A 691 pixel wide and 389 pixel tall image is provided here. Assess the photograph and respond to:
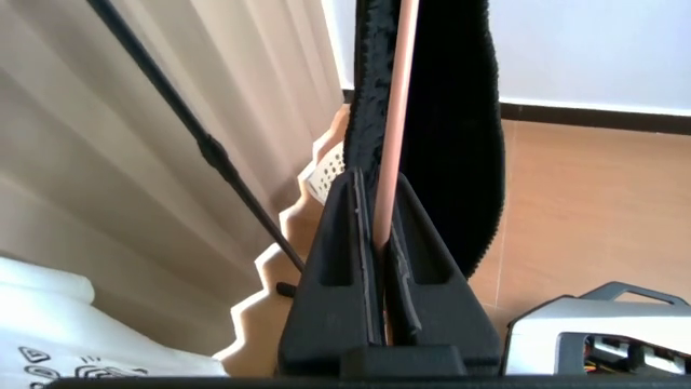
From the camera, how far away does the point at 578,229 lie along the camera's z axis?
3.847 feet

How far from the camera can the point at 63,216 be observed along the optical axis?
0.61 metres

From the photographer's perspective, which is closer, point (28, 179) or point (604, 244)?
point (28, 179)

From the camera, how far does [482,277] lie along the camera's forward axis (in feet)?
3.78

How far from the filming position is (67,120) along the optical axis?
0.57m

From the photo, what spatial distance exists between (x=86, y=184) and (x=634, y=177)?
1635 mm

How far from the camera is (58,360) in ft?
1.35

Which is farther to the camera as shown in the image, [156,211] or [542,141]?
[542,141]

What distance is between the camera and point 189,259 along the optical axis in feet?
3.08

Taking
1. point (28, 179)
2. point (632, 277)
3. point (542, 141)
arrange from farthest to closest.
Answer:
point (542, 141) → point (632, 277) → point (28, 179)

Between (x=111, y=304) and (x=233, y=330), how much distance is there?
539 mm

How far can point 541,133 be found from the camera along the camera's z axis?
1446 millimetres

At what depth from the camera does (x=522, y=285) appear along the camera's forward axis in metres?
1.11

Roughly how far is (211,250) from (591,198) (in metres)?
1.30

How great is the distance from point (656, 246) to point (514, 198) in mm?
436

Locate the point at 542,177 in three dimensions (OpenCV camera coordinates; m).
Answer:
(0.761, -0.066, 1.323)

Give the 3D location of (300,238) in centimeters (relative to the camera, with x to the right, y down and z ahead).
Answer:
(-16.5, 16.5, 132.9)

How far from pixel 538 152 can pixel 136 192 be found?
1.40m

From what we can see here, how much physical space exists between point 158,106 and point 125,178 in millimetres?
172

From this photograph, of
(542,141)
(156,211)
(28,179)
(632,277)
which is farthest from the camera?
(542,141)

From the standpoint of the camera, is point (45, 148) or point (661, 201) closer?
point (45, 148)

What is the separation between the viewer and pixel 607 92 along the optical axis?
1.28m

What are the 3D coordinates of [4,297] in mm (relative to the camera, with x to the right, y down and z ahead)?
(-434, 132, 439)
